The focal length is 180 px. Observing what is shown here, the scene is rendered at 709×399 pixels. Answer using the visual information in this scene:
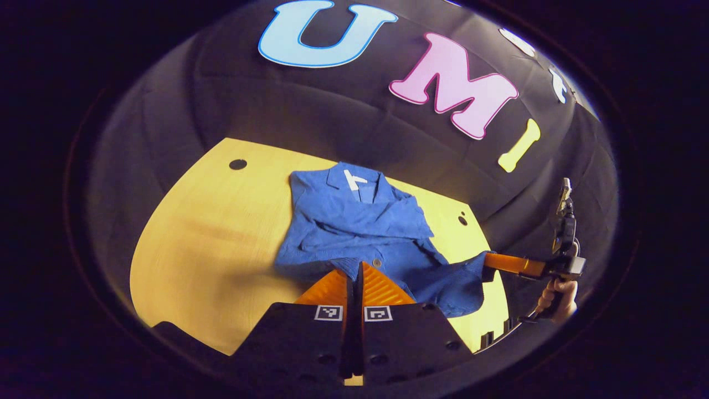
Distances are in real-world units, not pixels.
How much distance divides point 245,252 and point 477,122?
0.731 meters

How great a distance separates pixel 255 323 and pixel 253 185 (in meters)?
0.356

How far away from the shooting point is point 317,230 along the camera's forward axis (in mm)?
356

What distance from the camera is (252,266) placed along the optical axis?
0.870ft

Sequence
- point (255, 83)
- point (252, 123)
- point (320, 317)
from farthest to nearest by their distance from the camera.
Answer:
point (252, 123) > point (255, 83) > point (320, 317)

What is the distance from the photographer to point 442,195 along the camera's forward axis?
28.71 inches

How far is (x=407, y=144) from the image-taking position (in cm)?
52.5

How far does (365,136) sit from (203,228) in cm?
51.8

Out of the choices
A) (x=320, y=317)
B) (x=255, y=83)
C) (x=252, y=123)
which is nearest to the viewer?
(x=320, y=317)

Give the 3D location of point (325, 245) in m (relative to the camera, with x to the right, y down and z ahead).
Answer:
(-0.055, 0.095, 0.340)

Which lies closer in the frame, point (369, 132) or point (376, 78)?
point (376, 78)

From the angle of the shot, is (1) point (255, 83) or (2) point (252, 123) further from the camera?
(2) point (252, 123)

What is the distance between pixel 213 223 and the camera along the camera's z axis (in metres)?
0.286

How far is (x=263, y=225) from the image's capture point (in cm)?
33.5

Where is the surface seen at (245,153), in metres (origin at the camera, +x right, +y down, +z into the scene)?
(-0.349, -0.184, 0.473)

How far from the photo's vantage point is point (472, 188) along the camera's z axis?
0.664 metres

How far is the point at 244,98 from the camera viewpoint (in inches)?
14.57

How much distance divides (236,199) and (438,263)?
53.3 cm

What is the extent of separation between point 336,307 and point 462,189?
0.790 m

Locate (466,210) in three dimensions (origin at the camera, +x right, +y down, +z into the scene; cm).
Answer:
(55.1, 4.0, 73.9)

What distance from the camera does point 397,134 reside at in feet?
1.632

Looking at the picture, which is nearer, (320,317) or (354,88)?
(320,317)

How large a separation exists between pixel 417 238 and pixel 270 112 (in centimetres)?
58.8
